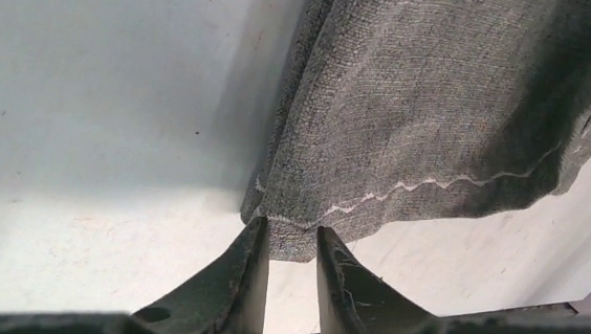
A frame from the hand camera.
Tell me if the point at (77, 167) is beyond 11 inches from the camera. True or false? False
How far from the camera would you say the point at (39, 75) is? Report lengths in inches. Just the number. 4.0
State how much farther from the camera the point at (551, 160) is than the point at (134, 3). Report lengths in inches. Just the number. 5.9
What depth does the camera see the point at (226, 124) at? Report lengths in inches. Just the number. 5.4
How much distance lies between the point at (134, 3) and the point at (436, 110), point to point? Report lengths in inches. Just the number. 4.7
From the camera, how far is the point at (131, 48)? Report lengths in inches. Just the number. 4.3
Report the depth value at the point at (436, 110). Report lengths in inches. Just the number. 7.0
